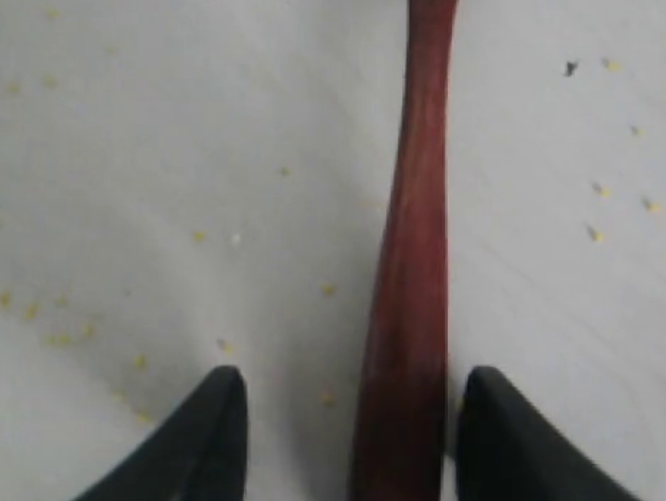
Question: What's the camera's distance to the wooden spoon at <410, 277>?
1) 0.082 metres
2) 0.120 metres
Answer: 2

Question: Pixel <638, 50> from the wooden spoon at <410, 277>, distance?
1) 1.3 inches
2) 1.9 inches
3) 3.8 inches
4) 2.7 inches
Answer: 4

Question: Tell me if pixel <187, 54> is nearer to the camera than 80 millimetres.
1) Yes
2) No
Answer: 2

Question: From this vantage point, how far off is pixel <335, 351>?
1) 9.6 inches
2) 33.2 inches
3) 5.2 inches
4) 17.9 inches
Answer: 3

